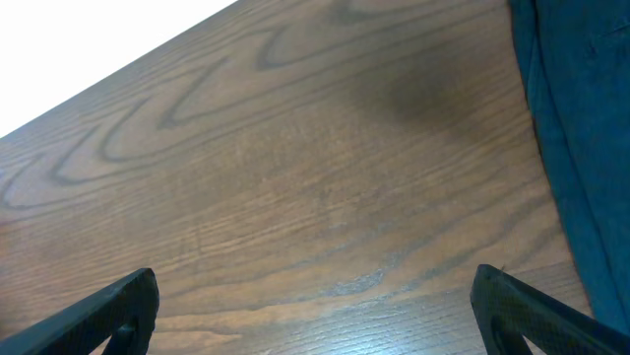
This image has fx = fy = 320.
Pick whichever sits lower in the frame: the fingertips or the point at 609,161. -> In the frame, the fingertips appear lower than the point at 609,161.
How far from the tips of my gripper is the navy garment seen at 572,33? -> That's about 10.8 in.
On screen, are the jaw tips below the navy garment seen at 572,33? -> Yes.
